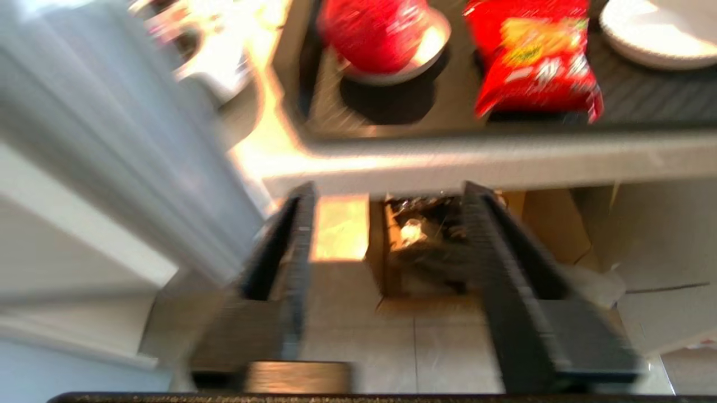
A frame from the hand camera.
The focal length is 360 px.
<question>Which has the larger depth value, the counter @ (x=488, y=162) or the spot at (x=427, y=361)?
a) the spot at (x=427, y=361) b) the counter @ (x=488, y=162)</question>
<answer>a) the spot at (x=427, y=361)</answer>
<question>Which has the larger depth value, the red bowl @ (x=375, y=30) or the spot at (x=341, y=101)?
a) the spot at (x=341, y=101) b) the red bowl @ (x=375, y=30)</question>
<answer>a) the spot at (x=341, y=101)</answer>
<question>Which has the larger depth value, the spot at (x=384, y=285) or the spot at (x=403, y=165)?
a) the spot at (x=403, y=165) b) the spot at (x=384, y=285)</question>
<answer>b) the spot at (x=384, y=285)</answer>
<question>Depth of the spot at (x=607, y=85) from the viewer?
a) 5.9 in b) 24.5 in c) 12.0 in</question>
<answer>c) 12.0 in</answer>
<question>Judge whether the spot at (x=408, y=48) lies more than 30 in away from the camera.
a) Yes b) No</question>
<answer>b) No</answer>
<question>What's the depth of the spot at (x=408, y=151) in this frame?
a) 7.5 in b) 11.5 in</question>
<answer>b) 11.5 in</answer>
